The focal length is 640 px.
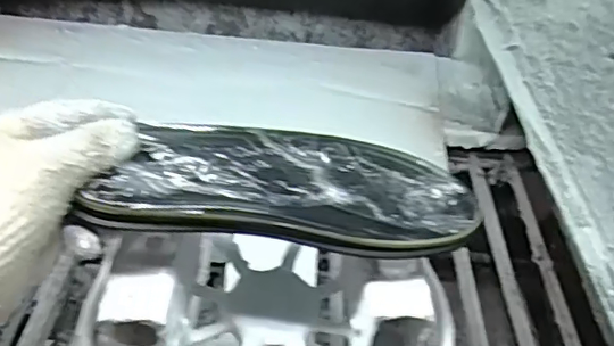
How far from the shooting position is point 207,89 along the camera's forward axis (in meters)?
1.146

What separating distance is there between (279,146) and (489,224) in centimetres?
72.3

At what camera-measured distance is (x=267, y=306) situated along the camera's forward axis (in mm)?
498

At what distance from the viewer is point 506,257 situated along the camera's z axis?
1013 mm

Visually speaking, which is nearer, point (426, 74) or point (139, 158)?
point (139, 158)

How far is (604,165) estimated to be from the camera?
78.4cm

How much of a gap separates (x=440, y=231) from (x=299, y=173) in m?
0.101

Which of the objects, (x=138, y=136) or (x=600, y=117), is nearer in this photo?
(x=138, y=136)

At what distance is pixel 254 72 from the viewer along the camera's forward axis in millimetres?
1217

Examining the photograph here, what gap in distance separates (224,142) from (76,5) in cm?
170.1

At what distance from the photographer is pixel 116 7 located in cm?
195.4

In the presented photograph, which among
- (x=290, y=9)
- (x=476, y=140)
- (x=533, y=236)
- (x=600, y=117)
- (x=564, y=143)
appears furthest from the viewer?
(x=290, y=9)

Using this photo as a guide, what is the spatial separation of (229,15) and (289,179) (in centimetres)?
152.1

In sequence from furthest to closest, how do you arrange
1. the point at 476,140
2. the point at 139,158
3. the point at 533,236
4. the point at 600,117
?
1. the point at 476,140
2. the point at 533,236
3. the point at 600,117
4. the point at 139,158

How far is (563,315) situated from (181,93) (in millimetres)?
718

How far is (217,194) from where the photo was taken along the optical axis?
1.281ft

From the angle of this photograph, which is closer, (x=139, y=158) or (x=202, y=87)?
(x=139, y=158)

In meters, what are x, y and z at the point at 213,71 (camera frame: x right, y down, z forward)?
(-0.179, -0.195, 1.221)

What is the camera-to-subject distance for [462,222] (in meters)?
0.424

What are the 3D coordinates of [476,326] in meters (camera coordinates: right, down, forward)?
(0.240, 0.216, 0.895)

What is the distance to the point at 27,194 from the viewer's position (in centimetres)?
32.6

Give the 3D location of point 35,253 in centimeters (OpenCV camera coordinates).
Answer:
(-14.2, 4.2, 33.6)

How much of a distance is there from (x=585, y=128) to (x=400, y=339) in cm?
50.0
